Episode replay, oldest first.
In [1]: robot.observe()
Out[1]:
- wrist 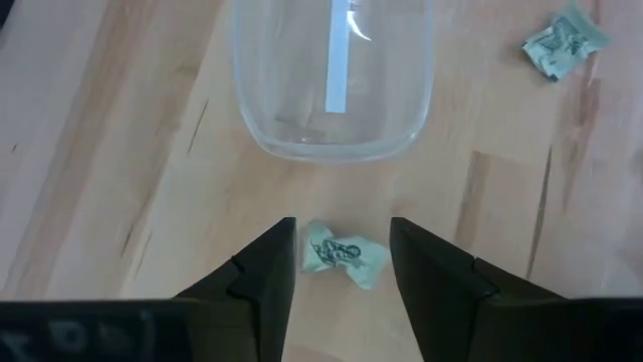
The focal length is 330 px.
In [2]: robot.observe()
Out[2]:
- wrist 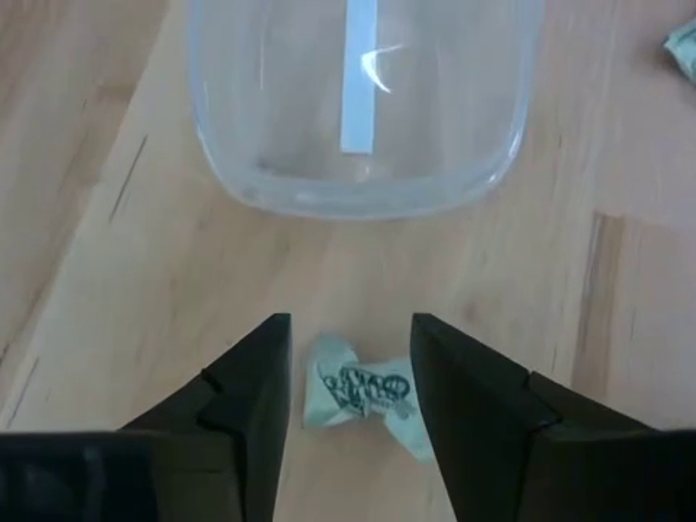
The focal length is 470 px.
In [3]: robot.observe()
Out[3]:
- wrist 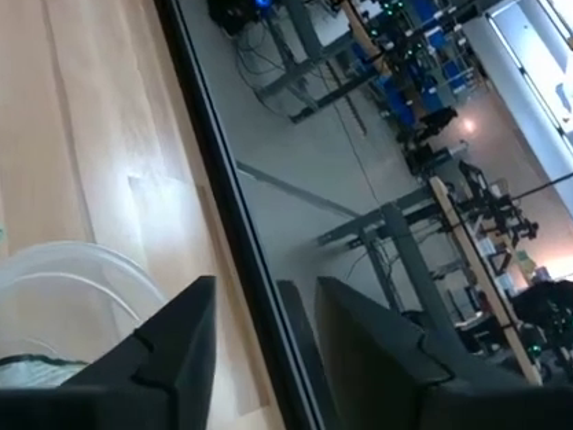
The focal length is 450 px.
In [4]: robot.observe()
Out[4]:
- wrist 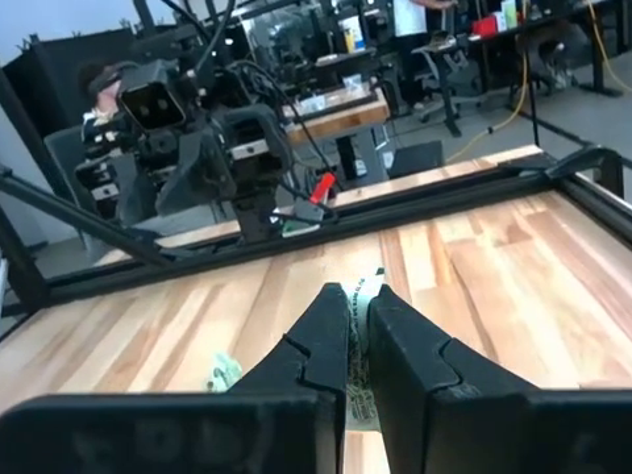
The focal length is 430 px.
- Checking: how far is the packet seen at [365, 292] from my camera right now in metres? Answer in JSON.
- {"estimate_m": 0.099}
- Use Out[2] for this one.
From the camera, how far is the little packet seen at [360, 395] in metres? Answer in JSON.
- {"estimate_m": 0.143}
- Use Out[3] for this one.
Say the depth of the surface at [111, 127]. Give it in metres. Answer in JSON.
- {"estimate_m": 0.287}
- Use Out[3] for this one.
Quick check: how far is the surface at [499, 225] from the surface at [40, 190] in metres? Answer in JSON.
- {"estimate_m": 3.104}
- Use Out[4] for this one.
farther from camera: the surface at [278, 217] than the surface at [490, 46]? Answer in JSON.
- {"estimate": false}
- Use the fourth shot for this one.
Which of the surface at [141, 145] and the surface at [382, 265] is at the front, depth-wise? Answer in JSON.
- {"estimate": "surface at [141, 145]"}
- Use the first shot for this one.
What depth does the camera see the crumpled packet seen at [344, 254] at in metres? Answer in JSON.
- {"estimate_m": 0.177}
